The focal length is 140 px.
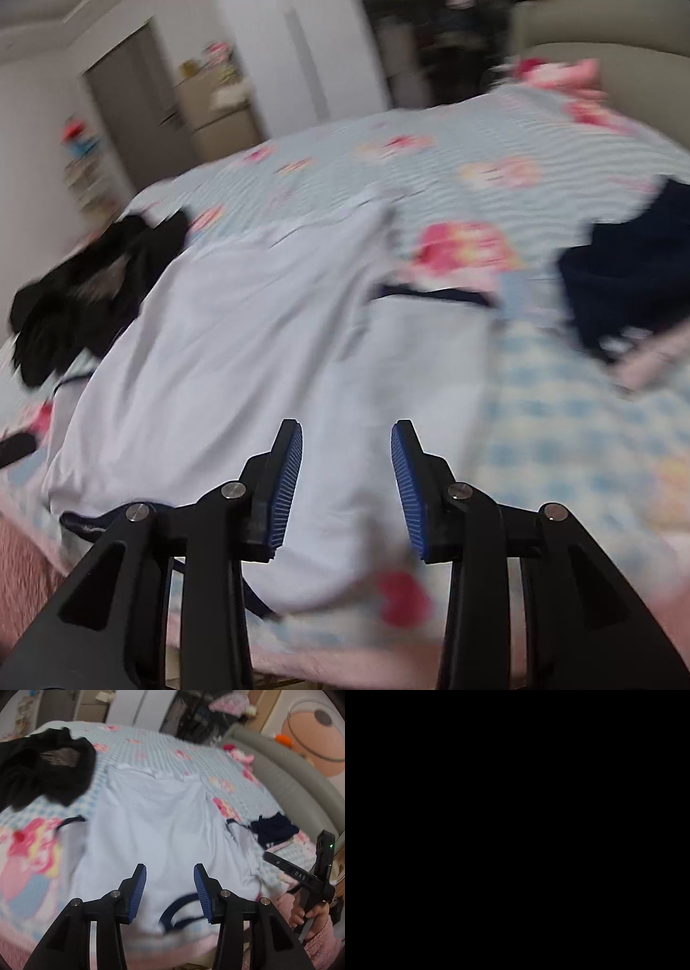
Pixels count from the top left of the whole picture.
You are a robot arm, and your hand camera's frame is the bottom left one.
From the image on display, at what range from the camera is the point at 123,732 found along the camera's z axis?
835 mm

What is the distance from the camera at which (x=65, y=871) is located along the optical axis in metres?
0.14

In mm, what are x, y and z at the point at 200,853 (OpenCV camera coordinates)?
(57, 47, 273)

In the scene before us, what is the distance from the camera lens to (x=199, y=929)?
0.576 ft

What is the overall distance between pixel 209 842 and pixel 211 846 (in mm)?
11

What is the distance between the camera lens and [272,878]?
0.31 m

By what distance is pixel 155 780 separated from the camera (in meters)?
0.44

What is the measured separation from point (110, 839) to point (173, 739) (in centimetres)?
118.9

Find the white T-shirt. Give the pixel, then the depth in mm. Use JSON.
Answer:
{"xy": [154, 826], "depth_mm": 280}

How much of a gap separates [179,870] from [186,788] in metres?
0.34

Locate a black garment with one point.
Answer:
[37,772]

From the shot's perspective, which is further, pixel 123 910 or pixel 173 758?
pixel 173 758

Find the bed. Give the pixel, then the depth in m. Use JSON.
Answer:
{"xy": [163, 750], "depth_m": 0.756}

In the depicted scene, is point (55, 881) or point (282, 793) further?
point (282, 793)

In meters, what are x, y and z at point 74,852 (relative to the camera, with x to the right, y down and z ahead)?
(-0.146, 0.034, 0.167)

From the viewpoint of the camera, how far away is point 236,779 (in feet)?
2.46

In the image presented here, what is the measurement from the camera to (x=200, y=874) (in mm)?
101

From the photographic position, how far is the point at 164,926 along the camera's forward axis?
0.16 m

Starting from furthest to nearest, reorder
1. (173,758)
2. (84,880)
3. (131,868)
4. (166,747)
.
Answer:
1. (166,747)
2. (173,758)
3. (131,868)
4. (84,880)

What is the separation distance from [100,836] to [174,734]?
2122mm
